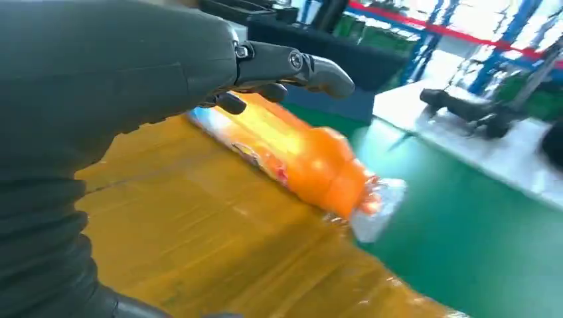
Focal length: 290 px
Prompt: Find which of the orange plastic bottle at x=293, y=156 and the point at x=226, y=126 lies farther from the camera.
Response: The point at x=226, y=126.

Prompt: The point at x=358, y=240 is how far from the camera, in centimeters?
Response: 25.7 centimeters.

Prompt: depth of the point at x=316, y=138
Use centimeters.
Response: 26.0 centimeters.

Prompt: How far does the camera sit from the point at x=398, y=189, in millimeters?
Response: 236 millimeters.

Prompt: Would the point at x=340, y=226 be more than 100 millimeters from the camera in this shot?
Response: Yes.

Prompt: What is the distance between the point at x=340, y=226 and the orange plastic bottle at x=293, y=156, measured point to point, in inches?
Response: 3.2 inches.

